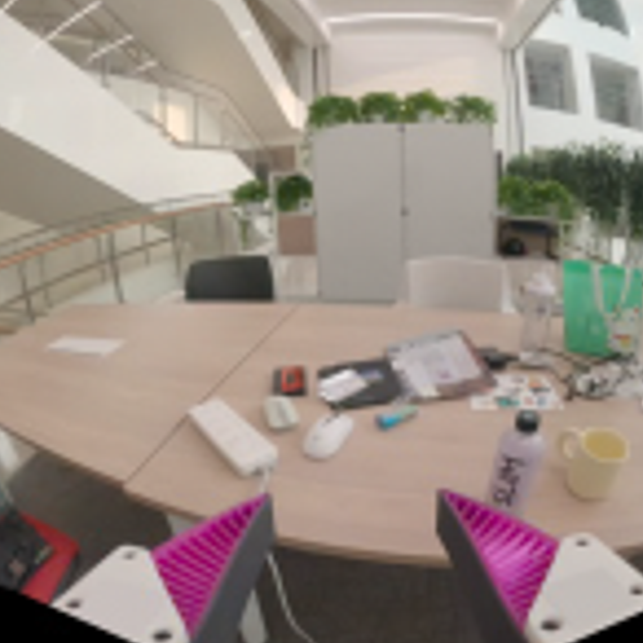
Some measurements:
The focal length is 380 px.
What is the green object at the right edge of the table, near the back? A green bag with light handles
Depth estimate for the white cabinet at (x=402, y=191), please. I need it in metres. From the viewpoint of this photo, the white cabinet at (x=402, y=191) is 3.06 meters away.
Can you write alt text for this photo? A robot gripper with pink-lined fingers faces a wooden table scattered with everyday items in a bright, modern building with plants.
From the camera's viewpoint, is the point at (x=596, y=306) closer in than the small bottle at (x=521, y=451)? no
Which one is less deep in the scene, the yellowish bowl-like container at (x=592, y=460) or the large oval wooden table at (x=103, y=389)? Of the yellowish bowl-like container at (x=592, y=460) and the large oval wooden table at (x=103, y=389), the one in front from the camera's view is the yellowish bowl-like container.
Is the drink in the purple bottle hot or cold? The photo can't show the temperature of whatever is in the bottle, or whether it holds a drink at all.
